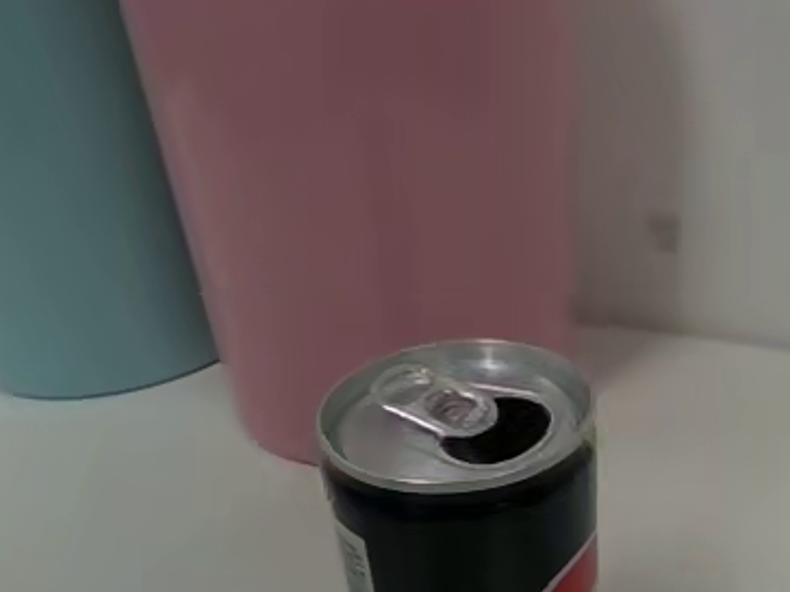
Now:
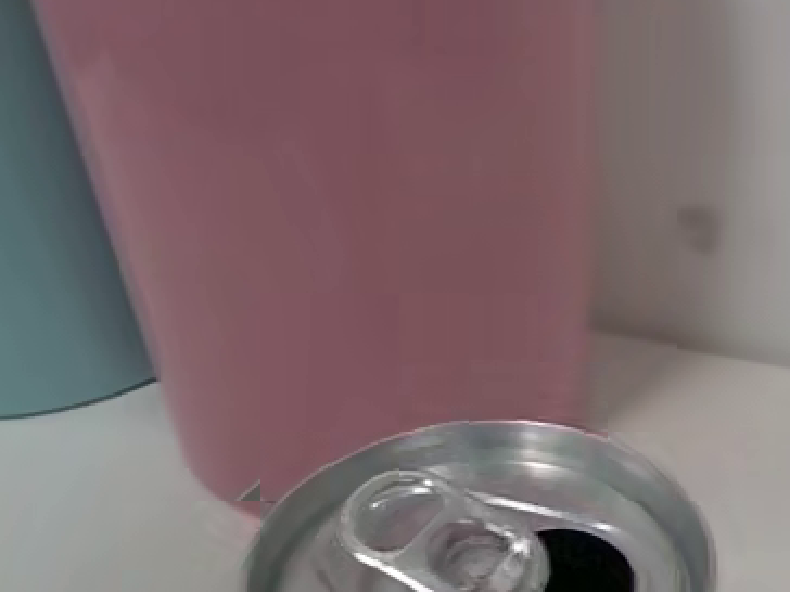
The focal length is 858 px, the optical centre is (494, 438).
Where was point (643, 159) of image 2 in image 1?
[615, 175]
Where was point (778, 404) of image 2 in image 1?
[728, 374]
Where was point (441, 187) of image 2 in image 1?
[450, 195]
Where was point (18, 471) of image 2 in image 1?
[104, 433]
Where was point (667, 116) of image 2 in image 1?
[633, 139]
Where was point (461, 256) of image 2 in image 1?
[465, 248]
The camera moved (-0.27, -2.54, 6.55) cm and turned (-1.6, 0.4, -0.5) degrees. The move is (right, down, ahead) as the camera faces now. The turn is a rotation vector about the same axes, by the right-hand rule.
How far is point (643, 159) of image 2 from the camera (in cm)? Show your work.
In image 1: (615, 175)
Lens distortion: small
Corrected for the turn = (615, 175) rotated by (1.6, -0.4, 0.5) degrees = (612, 150)
Shift in x = 612 - 643 = -31 px
Pixels from centre = 612 - 494 = 118 px
Depth = (focal length * move right - pixels from centre * move ahead) / shift = (858 * (-0.27) - 118 * 6.55) / (-31) = (-231.66 - 772.9) / (-31) = -1004.56 / (-31) = 32.4 cm
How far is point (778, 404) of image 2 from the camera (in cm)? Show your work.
In image 1: (728, 374)
Lens distortion: small
Corrected for the turn = (728, 374) rotated by (1.6, -0.4, 0.5) degrees = (723, 352)
Shift in x = 723 - 778 = -55 px
Pixels from centre = 723 - 494 = 229 px
Depth = (focal length * move right - pixels from centre * move ahead) / shift = (858 * (-0.27) - 229 * 6.55) / (-55) = (-231.66 - 1499.95) / (-55) = -1731.61 / (-55) = 31.5 cm
